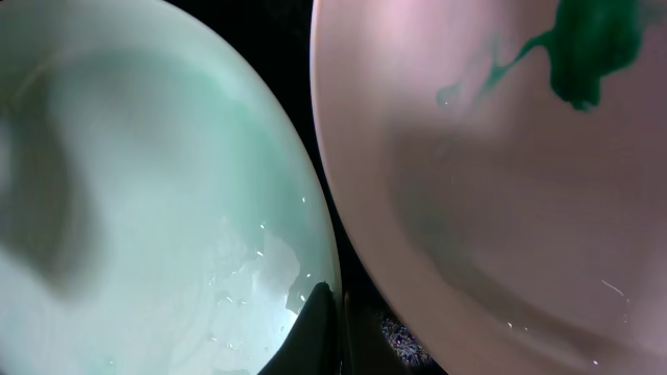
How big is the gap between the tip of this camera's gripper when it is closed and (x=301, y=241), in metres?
0.021

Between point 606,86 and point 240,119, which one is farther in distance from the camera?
point 240,119

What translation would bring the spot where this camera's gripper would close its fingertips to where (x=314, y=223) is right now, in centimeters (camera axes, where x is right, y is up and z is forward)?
(-0.5, 2.4, 0.4)

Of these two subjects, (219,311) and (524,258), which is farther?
(219,311)

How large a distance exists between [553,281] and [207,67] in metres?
0.115

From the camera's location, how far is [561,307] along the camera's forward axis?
84 mm

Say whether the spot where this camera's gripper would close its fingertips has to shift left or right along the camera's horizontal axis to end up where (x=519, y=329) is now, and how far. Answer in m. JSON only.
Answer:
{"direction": "right", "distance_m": 0.049}

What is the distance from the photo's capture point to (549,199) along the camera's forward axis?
8.3 centimetres

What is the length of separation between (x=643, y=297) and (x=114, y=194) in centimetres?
15.7

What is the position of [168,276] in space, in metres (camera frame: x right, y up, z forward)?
(-0.056, -0.031, 0.115)

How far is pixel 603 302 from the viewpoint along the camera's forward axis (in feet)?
0.267

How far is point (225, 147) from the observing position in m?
0.108

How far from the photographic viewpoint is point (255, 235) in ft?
0.345

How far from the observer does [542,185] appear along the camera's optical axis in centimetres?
8.3

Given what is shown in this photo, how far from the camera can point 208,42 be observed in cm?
10.5

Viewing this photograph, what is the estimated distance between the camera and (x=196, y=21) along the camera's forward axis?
0.347ft

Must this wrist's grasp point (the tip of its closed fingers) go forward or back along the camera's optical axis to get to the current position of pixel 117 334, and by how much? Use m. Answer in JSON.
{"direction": "forward", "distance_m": 0.027}

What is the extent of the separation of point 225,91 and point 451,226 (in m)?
0.078

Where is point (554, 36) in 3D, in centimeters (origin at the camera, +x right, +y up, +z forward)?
(5.1, 3.4, 7.6)

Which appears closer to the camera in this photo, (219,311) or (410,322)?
(410,322)

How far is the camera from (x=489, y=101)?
83 mm

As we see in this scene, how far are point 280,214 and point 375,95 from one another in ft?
0.145

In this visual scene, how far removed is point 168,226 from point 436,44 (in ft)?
0.327

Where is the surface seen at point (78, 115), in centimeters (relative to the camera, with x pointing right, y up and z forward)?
(-9.2, 2.6, 12.3)

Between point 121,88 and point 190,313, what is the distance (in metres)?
0.081
